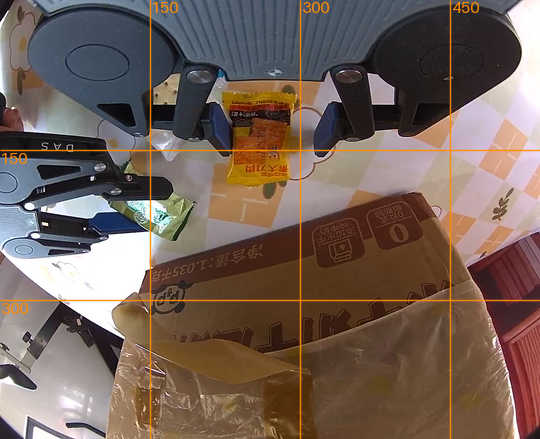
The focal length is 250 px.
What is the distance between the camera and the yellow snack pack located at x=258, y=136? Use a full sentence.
By my estimate, the yellow snack pack located at x=258, y=136 is 13.6 cm from the camera.
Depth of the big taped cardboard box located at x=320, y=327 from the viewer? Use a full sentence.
Relative to the camera, the big taped cardboard box located at x=320, y=327 sits at a depth of 13.7 cm.
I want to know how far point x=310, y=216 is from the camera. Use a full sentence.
Along the camera's viewing axis, point x=310, y=216 is 20.7 cm out.
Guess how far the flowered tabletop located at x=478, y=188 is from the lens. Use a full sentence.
The camera depth at the flowered tabletop located at x=478, y=188 is 18.5 cm.
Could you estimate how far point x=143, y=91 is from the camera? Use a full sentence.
Point x=143, y=91 is at a depth of 6.1 cm.
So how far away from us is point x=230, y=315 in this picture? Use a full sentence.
In this image, the depth of point x=230, y=315 is roughly 16.7 cm.
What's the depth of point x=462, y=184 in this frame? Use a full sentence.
From the lens, point x=462, y=184 is about 18.3 cm away.
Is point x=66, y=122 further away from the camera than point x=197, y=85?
yes
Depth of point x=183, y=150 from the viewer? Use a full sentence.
From the viewpoint of this photo, point x=183, y=150 is 16.8 cm away.
